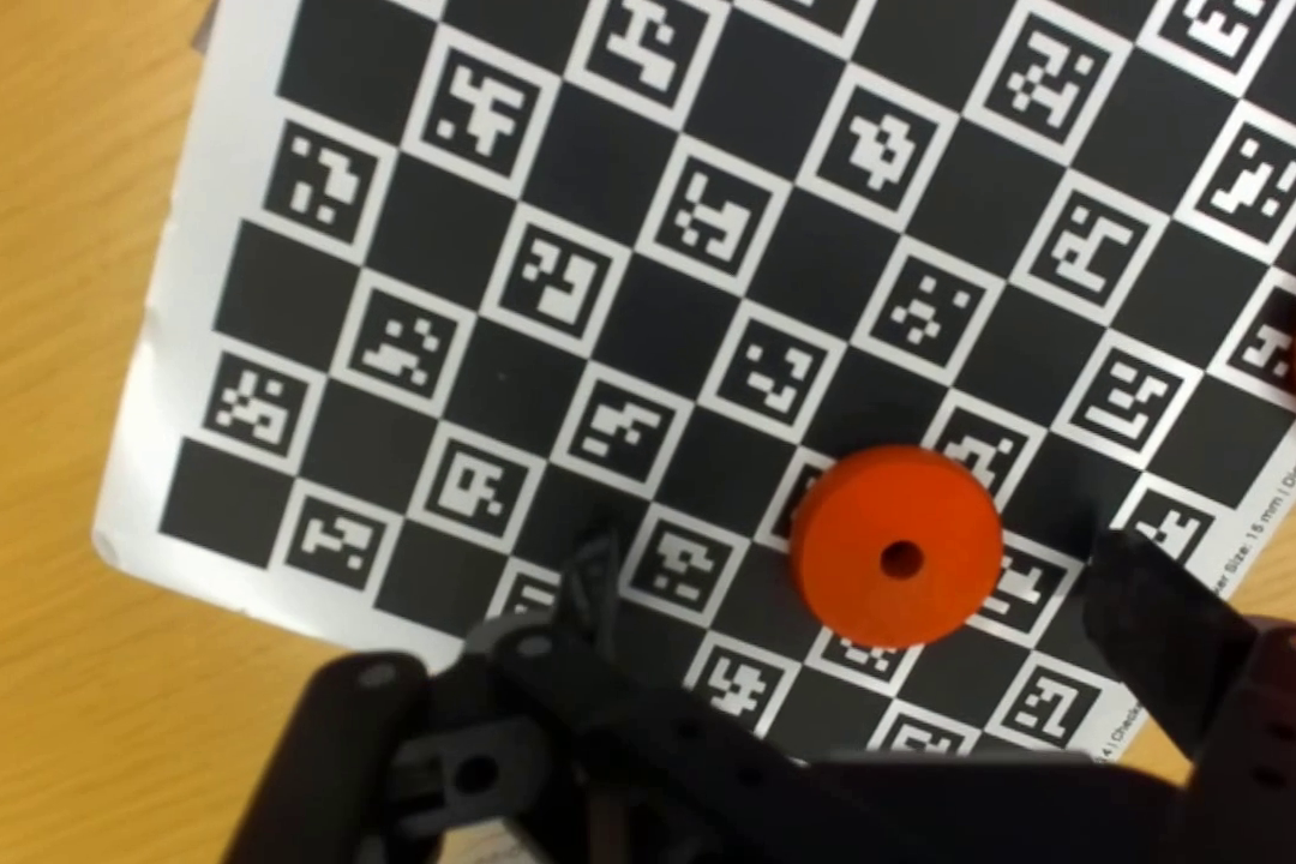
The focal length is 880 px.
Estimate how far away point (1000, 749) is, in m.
0.178
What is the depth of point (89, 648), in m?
0.190
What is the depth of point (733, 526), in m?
0.161
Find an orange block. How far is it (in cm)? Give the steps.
Pixel: (898, 517)
Endpoints: (790, 551), (1002, 542)
Size in the image = sqrt((1002 - 790)**2 + (551 - 542)**2) = 212 px
Physical size ~ 3.6 cm
Depth = focal length * physical size / size in the image = 880 * 3.6 / 212 = 14.9 cm
